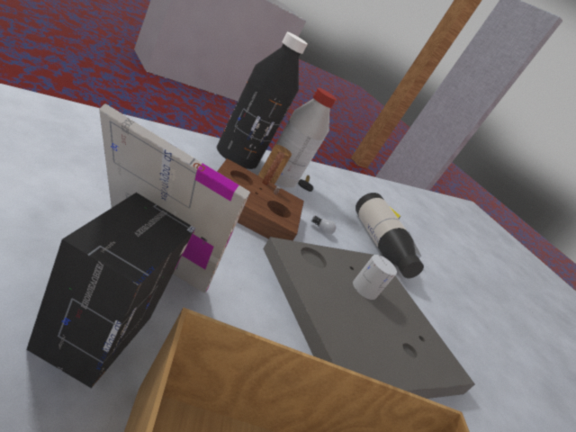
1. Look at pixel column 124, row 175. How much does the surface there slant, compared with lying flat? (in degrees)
Approximately 59°
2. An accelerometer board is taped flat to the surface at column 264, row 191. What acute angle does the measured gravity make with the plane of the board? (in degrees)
Approximately 90°
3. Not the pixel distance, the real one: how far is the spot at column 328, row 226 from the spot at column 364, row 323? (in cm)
Approximately 16.8 centimetres
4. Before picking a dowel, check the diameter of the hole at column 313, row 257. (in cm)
Approximately 3.3 centimetres
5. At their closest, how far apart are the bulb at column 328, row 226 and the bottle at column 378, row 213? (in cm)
Approximately 7.0 centimetres
